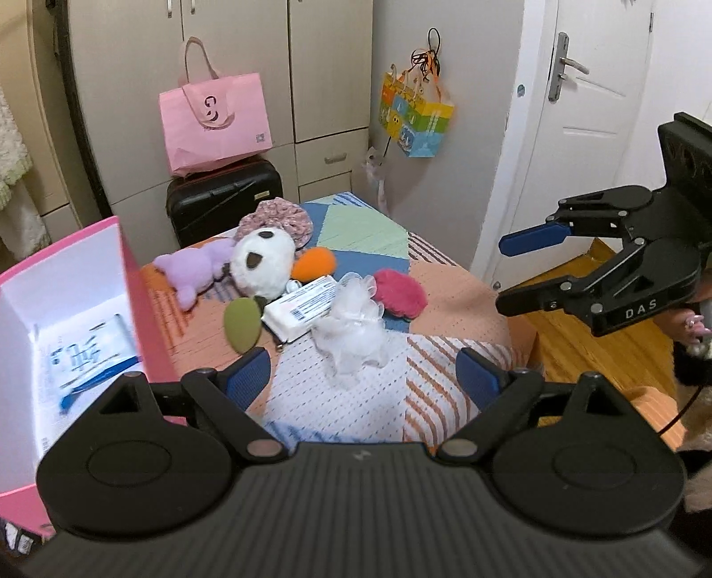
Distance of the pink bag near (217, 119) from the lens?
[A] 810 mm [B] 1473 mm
[A] 810 mm
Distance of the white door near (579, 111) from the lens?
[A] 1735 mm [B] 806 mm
[B] 806 mm
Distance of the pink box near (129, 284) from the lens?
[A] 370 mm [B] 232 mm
[B] 232 mm
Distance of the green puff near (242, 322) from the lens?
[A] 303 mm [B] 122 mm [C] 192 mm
[A] 303 mm
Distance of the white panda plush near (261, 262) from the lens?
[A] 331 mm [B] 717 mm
[A] 331 mm
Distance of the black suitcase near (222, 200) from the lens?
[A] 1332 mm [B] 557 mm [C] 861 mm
[C] 861 mm
